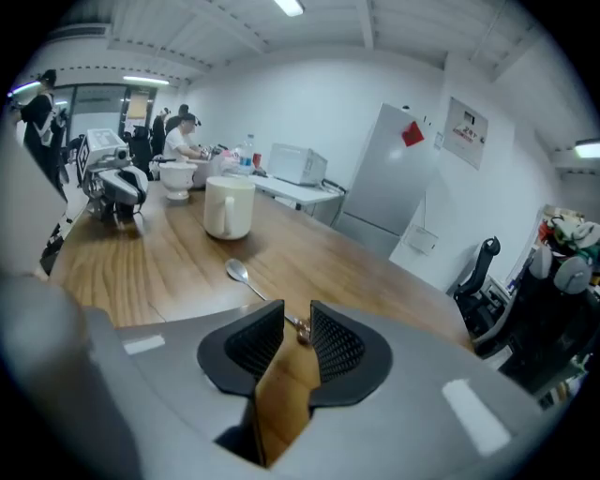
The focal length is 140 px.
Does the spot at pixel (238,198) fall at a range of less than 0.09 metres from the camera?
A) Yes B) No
B
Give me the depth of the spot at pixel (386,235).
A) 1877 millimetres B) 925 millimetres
B
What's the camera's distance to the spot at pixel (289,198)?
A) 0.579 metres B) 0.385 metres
A
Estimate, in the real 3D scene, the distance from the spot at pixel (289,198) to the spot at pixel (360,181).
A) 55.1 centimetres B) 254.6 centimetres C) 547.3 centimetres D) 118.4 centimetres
A
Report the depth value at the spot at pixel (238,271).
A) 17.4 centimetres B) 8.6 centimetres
A
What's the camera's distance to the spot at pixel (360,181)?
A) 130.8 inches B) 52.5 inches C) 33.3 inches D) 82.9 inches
C
